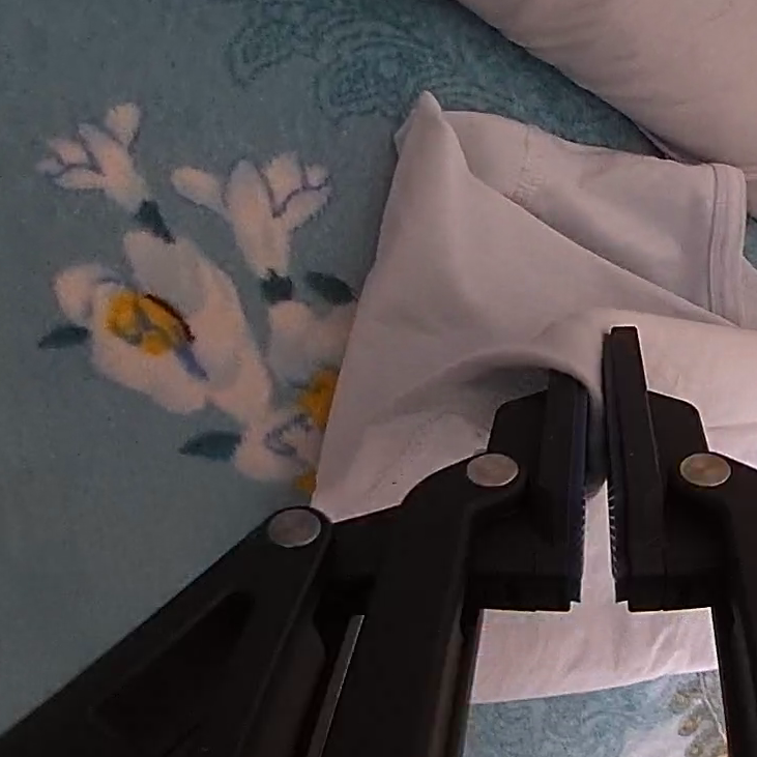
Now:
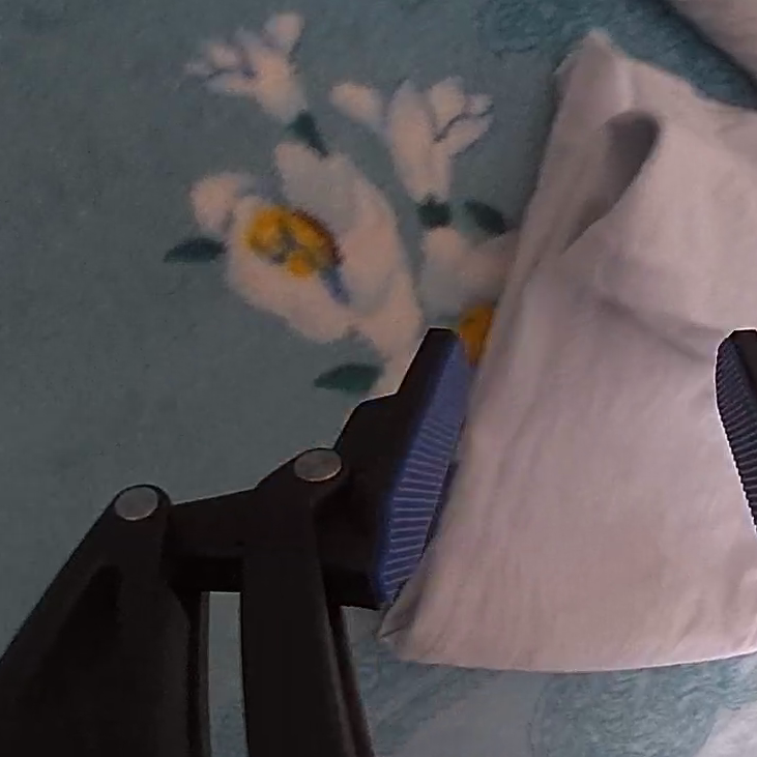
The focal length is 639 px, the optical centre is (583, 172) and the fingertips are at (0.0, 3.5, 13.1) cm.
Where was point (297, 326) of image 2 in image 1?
[159, 400]
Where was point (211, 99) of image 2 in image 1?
[63, 195]
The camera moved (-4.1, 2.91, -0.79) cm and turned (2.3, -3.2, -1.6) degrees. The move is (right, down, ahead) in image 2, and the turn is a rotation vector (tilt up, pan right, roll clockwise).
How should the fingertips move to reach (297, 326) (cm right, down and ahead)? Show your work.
Same point in image 1: (159, 400)
Lens distortion: too large to triangulate
Depth by eye ≈ 16.8 cm
Right of the camera ≈ -8.3 cm
Down from the camera ≈ 4.5 cm
From the fingertips = (right, down, depth) − fingertips = (-8.3, 4.5, 16.8) − (0.0, 3.5, 13.1) = (-8.3, 1.0, 3.7) cm
Between the fingers? no
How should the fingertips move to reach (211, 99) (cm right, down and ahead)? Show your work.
Same point in image 1: (63, 195)
Lens distortion: too large to triangulate
Depth by eye ≈ 16.0 cm
Right of the camera ≈ -10.7 cm
Down from the camera ≈ -2.1 cm
From the fingertips = (right, down, depth) − fingertips = (-10.7, -2.1, 16.0) − (0.0, 3.5, 13.1) = (-10.7, -5.6, 2.9) cm
Between the fingers? no
